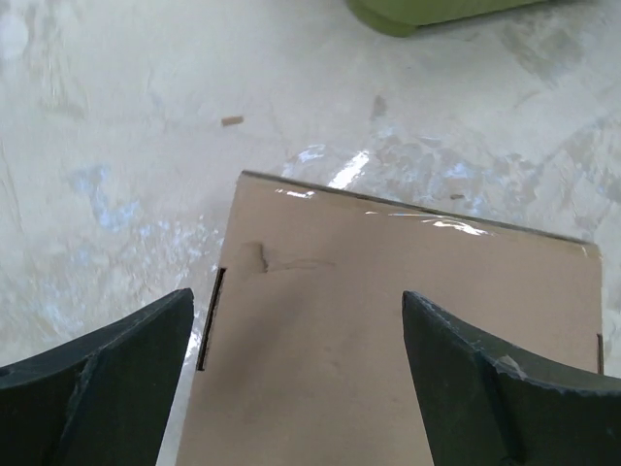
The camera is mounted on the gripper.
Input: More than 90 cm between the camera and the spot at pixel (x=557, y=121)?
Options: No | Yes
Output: No
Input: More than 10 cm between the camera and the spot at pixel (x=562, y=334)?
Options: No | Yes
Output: Yes
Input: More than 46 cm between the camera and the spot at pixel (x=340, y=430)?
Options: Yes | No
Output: No
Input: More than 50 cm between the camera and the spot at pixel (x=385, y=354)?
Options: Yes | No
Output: No
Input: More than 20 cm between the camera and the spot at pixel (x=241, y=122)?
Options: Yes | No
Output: Yes
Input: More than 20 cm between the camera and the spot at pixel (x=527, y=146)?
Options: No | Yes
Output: Yes
